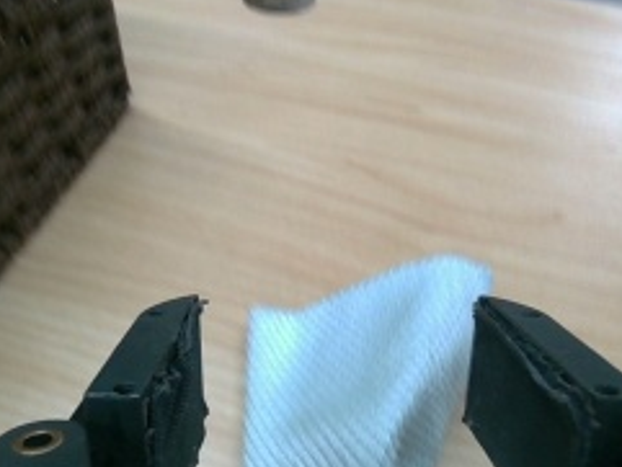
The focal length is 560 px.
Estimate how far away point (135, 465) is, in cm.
7.1
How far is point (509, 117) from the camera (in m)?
0.29
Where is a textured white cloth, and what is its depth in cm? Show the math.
Location: (360, 359)
Opposite edges: (245, 429), (441, 436)
Span in the image = sqrt((441 - 245)**2 + (436 - 429)**2) = 196 px
Real span ~ 5.9 cm
Depth = focal length * real span / span in the image = 560 * 5.9 / 196 = 16.9 cm
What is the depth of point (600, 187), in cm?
26.0
